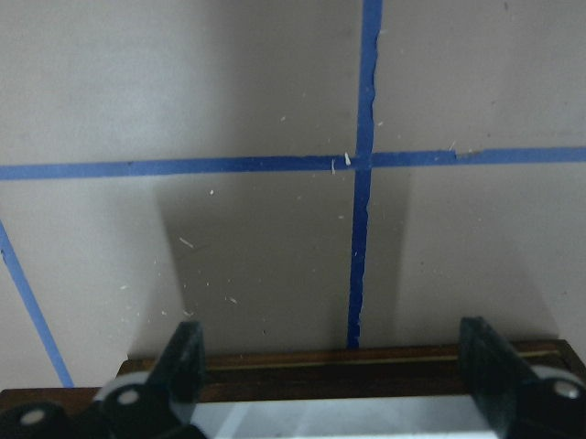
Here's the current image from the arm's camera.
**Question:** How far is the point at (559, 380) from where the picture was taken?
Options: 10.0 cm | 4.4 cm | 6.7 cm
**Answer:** 10.0 cm

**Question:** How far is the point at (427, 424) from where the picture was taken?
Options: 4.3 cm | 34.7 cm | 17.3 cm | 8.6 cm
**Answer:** 17.3 cm

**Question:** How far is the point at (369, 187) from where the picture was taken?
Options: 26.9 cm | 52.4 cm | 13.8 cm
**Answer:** 26.9 cm

